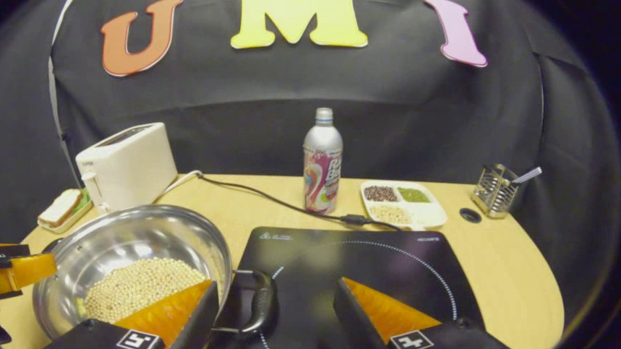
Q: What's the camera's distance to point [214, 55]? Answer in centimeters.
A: 52.1 cm
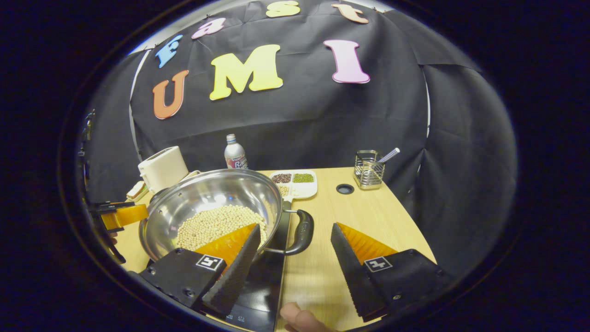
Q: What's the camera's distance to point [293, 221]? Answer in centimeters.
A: 31.2 cm
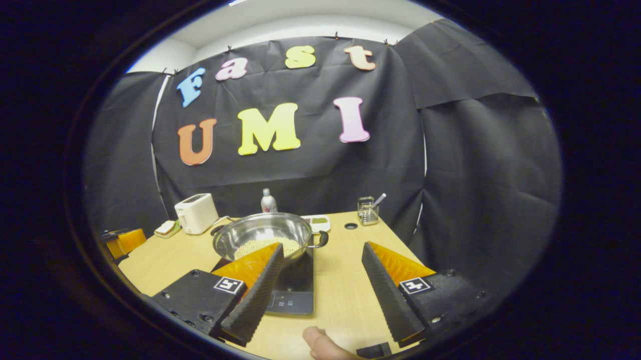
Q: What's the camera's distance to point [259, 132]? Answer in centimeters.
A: 82.4 cm
